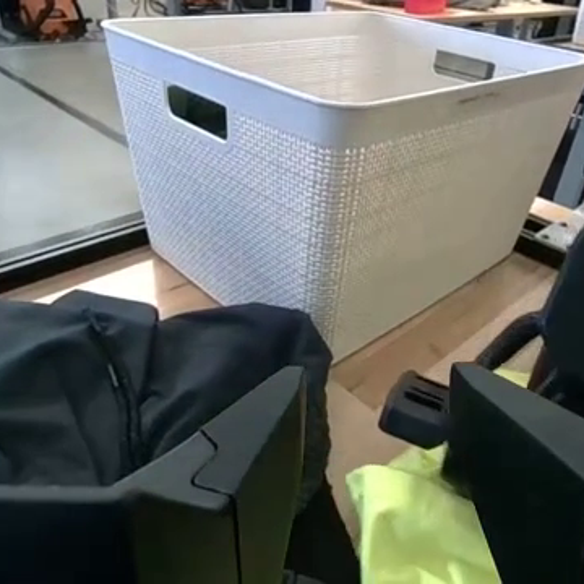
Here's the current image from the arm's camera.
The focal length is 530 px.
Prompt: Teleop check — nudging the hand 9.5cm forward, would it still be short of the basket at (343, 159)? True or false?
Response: True.

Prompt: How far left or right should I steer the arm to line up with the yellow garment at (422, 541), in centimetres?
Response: right by 2.6

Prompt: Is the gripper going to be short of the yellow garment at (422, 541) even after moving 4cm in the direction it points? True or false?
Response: True.

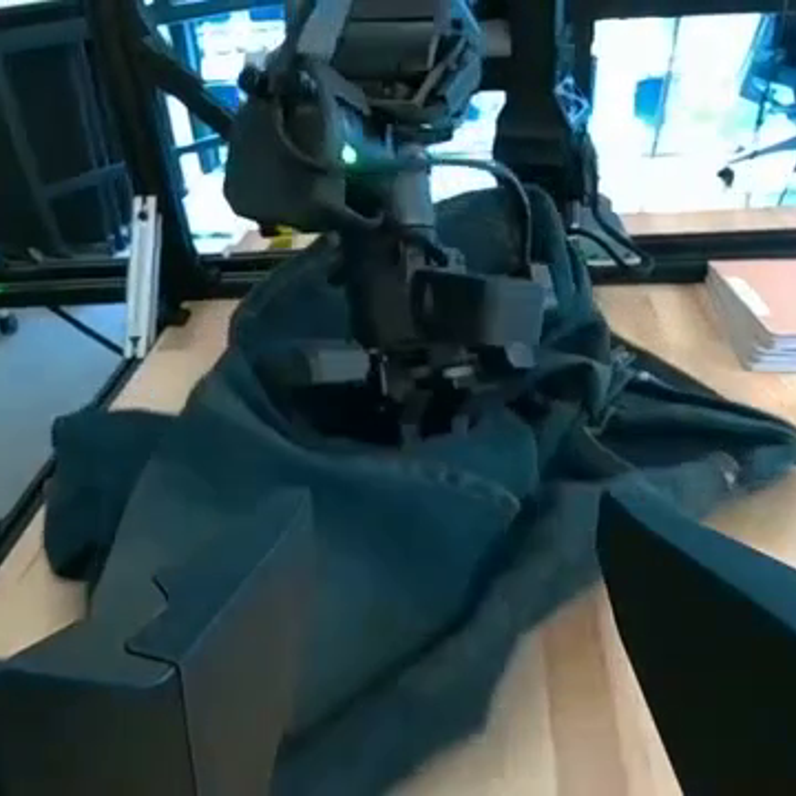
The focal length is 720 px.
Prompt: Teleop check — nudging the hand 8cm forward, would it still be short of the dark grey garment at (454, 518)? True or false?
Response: True.

